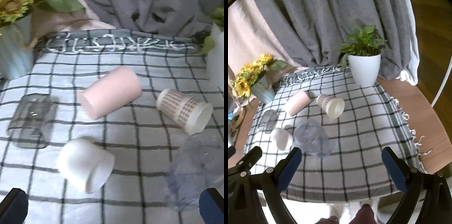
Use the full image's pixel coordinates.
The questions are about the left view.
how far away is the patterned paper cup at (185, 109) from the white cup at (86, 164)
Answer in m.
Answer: 0.200 metres
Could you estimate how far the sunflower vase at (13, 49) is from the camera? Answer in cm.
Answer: 43.9 centimetres
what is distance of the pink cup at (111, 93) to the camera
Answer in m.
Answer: 0.387 metres
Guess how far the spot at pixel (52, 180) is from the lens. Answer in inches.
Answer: 12.4 inches
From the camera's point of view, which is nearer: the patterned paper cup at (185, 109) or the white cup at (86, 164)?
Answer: the white cup
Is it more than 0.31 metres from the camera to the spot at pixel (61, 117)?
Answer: yes
